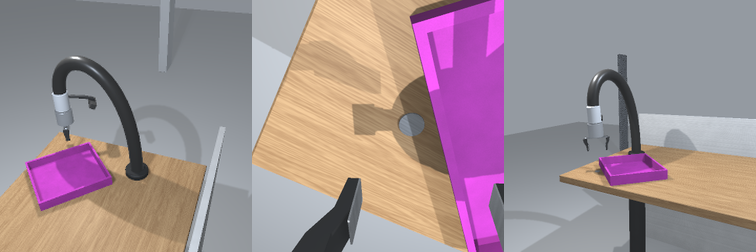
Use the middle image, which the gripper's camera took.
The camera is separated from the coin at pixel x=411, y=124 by 23 centimetres.
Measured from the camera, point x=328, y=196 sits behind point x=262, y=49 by 28 centimetres.
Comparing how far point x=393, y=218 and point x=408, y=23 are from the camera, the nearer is point x=408, y=23.
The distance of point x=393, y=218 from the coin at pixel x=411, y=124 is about 12 centimetres.
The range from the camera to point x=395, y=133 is 24 centimetres.
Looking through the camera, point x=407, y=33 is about 20 centimetres away.
